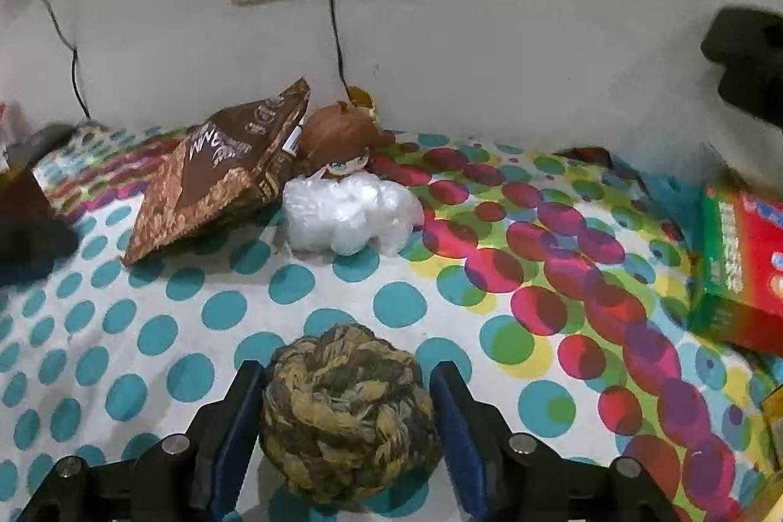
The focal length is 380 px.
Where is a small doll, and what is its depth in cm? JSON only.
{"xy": [340, 134], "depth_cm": 18.6}
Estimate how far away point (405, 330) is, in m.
0.161
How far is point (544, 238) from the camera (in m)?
0.189
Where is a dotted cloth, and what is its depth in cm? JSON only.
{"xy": [542, 274], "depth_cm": 17.3}
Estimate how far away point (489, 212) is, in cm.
20.8
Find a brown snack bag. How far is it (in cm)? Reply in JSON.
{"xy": [233, 165], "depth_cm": 17.0}
